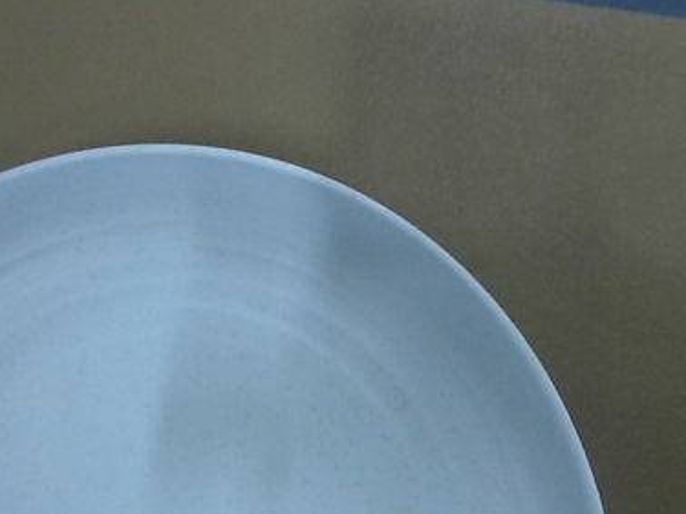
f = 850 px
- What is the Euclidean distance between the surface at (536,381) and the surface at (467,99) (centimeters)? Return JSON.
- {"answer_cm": 8.8}
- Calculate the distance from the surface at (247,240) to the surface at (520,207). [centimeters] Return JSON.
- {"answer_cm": 7.8}
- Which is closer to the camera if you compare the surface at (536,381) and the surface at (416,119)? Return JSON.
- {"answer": "surface at (536,381)"}
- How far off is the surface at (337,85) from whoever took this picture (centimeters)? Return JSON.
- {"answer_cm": 25.3}
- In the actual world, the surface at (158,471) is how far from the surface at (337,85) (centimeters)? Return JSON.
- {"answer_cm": 12.0}
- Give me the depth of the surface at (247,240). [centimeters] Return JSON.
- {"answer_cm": 23.3}
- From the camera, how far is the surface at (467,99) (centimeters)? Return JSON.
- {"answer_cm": 24.9}
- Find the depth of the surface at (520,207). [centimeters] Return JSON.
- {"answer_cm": 24.1}
